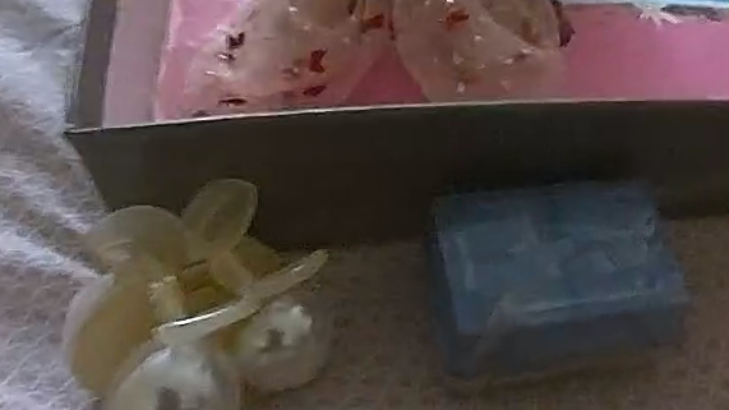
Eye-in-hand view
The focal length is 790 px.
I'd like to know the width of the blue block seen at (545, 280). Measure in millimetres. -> 42 millimetres
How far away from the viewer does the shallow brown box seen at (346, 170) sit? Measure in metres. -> 0.134 metres
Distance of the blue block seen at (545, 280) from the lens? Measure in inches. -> 5.0 inches
